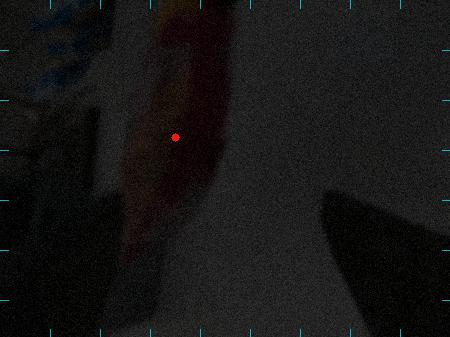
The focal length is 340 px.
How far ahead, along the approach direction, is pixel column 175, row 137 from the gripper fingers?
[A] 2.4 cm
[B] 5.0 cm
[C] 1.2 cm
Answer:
A
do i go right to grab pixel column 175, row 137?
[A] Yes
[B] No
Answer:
B
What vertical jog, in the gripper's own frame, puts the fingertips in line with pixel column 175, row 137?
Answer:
up: 1.7 cm
